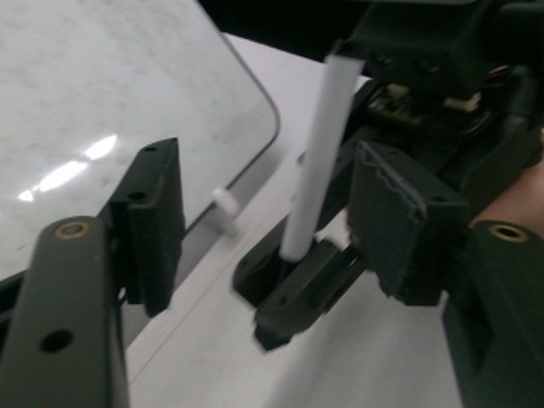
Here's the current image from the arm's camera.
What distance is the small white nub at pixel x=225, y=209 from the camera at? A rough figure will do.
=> Around 26 centimeters.
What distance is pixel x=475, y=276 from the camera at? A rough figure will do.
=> Around 7 centimeters.
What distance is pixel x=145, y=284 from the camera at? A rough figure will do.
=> Around 9 centimeters.
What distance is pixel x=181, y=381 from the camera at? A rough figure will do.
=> Around 20 centimeters.
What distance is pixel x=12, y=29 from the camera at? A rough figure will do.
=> Around 20 centimeters.
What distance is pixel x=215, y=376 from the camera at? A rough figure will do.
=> Around 21 centimeters.
